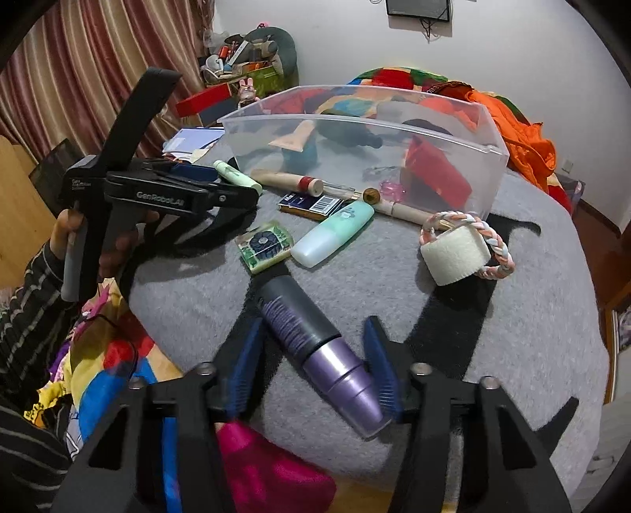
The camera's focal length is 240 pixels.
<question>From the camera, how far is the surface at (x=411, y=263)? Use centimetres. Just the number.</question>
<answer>15.2</answer>
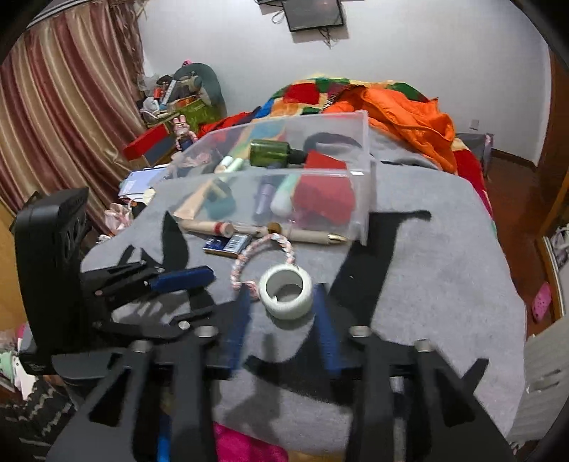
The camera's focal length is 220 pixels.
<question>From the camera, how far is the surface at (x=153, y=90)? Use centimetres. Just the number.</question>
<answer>152.9</answer>
